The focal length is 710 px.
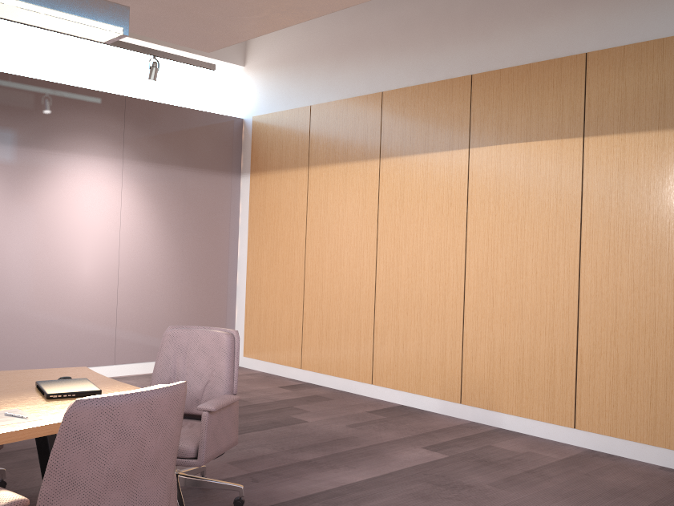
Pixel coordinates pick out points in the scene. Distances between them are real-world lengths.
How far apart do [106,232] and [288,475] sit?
13.5 feet

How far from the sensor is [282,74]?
8244 mm

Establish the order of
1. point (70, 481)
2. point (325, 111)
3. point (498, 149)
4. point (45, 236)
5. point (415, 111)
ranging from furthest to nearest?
1. point (325, 111)
2. point (45, 236)
3. point (415, 111)
4. point (498, 149)
5. point (70, 481)

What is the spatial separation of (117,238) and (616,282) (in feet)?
16.7

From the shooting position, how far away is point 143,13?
513cm

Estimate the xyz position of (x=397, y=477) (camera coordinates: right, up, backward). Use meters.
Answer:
(0.39, -1.43, -4.54)

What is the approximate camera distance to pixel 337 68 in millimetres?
7564

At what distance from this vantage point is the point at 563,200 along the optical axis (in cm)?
558

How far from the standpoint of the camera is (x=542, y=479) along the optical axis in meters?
4.61

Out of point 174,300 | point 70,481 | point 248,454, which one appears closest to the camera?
point 70,481

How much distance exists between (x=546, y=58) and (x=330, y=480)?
3701mm

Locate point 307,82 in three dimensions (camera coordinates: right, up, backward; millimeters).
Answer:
(-330, 1906, -7915)

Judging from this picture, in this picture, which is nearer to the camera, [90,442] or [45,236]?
[90,442]

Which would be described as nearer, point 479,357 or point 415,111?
point 479,357

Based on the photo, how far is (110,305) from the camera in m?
7.67

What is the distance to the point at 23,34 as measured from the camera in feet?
23.9

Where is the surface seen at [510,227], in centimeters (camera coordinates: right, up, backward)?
(145, 22, -593)

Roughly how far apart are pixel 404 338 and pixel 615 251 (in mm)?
2230

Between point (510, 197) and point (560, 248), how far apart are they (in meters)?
0.63

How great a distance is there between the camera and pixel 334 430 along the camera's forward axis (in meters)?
5.71

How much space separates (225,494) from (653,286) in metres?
3.26

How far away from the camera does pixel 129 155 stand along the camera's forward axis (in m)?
7.77

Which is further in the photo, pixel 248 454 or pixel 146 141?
pixel 146 141
